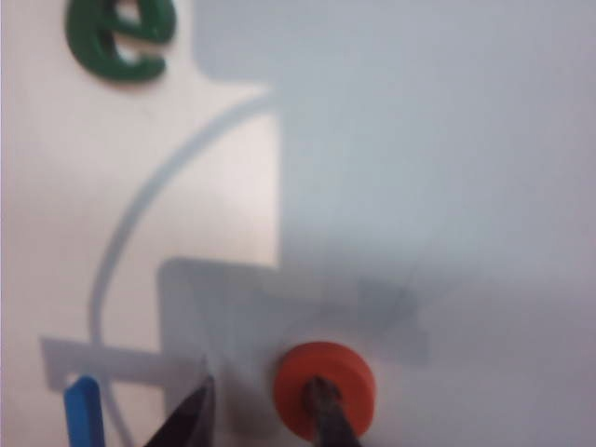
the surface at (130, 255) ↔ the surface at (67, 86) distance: 0.04m.
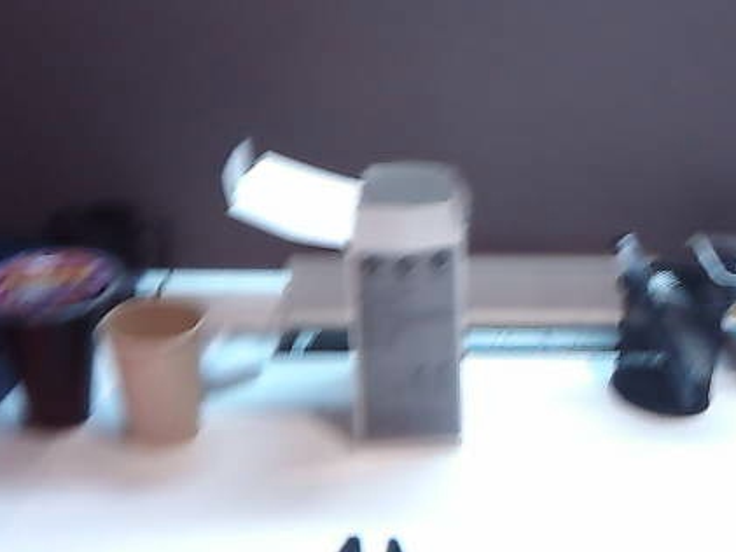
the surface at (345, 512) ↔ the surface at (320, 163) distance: 0.36m.
